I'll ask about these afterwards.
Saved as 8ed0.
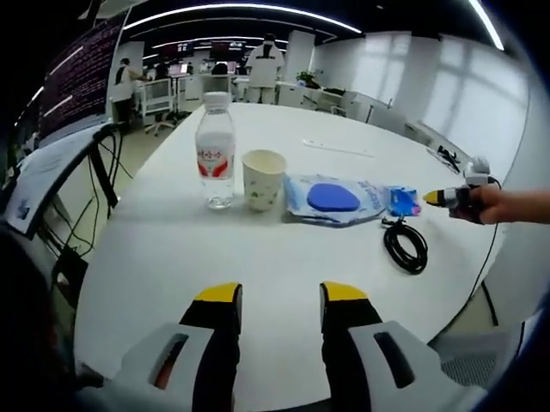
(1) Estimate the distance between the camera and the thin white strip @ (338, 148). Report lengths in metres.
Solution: 0.581 m
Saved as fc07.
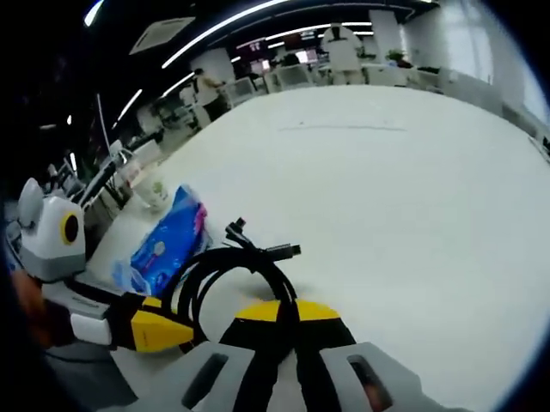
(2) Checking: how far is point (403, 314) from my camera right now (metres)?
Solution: 0.106 m
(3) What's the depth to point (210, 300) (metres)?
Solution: 0.160 m
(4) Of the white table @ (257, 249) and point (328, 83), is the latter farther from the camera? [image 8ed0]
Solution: Yes
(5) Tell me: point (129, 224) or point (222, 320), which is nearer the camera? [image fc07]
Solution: Point (222, 320)
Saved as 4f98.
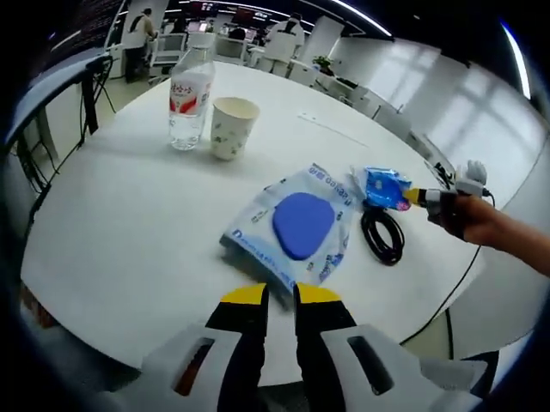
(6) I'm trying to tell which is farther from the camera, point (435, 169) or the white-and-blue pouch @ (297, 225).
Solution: Point (435, 169)
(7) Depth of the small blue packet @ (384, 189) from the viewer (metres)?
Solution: 0.327 m
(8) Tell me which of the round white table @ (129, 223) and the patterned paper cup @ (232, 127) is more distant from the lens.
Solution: The patterned paper cup
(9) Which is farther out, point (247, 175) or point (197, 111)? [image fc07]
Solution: Point (197, 111)
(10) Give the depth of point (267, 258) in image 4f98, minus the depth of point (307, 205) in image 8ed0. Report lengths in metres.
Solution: -0.146 m
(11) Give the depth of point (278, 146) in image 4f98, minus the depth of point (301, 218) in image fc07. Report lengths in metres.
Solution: 0.136 m
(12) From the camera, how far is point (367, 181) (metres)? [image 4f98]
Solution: 0.346 m
